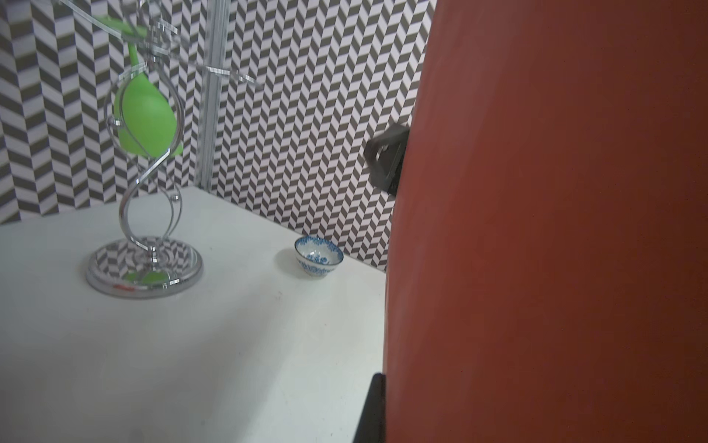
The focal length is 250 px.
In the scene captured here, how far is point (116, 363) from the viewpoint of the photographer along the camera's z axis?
303 millimetres

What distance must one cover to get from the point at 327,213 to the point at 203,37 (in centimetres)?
52.2

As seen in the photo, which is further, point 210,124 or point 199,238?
point 210,124

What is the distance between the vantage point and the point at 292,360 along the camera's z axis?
1.291 feet

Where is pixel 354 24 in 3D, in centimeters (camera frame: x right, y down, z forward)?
(-5.4, -49.6, 61.4)

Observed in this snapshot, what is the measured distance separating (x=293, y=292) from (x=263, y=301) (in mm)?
64

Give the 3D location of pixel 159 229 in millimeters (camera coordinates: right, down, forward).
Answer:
(-459, -18, 523)

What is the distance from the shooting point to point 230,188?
2.624ft

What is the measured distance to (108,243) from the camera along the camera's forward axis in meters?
0.44

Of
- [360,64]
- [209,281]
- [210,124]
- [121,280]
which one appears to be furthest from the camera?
[210,124]

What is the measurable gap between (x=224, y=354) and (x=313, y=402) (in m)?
0.14

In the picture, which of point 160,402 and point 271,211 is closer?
point 160,402

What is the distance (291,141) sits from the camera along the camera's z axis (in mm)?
728

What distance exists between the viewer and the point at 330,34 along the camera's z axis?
627 mm

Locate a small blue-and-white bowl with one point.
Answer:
[318,257]

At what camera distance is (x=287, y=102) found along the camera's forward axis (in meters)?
0.69

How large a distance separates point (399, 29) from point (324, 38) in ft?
0.63

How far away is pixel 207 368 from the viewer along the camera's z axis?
33.6cm
